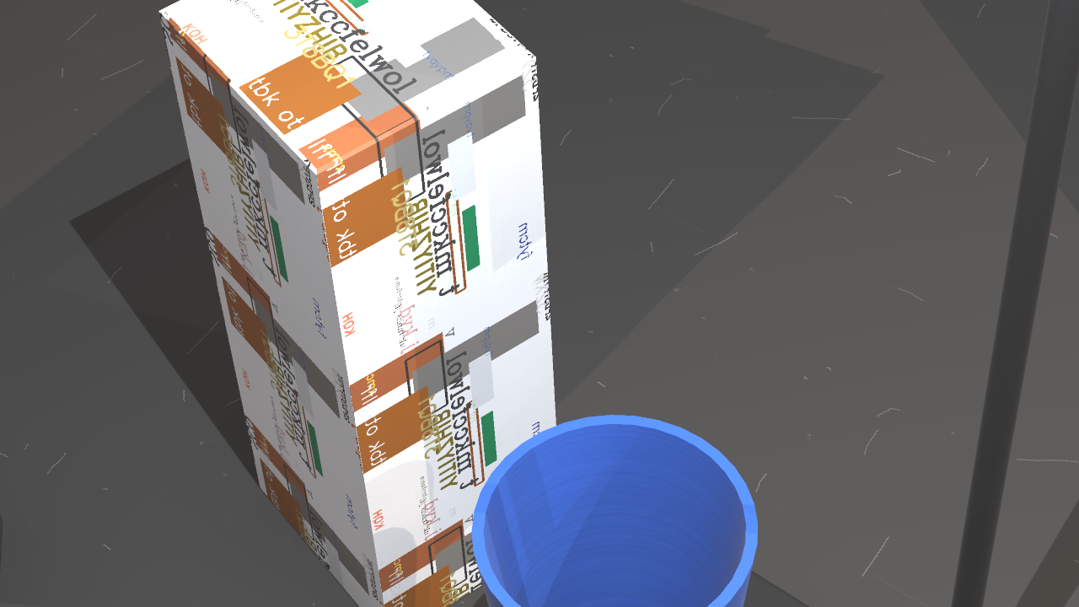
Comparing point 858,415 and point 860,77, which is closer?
point 858,415

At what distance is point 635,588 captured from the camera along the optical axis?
0.675 m

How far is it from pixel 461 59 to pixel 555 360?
8.49 inches

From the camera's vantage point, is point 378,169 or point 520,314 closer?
point 378,169

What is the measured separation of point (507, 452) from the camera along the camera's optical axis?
27.28 inches

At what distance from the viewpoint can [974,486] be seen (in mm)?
583

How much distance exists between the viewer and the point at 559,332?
79.6 cm

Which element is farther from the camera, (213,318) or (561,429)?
(213,318)

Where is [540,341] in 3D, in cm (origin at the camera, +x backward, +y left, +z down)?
(-66.8, 0.0, 1.0)

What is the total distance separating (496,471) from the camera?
0.621m

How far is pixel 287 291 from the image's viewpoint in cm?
63.0

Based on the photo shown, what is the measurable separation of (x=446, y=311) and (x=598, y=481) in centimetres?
6.2

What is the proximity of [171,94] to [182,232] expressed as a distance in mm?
70

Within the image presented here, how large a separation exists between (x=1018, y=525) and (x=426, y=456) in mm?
194

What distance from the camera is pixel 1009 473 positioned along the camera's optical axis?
751 mm

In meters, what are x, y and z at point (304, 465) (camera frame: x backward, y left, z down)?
(-0.701, 0.068, 0.047)

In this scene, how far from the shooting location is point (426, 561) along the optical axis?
0.702 metres

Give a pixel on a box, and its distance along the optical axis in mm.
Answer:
[373,265], 601 mm
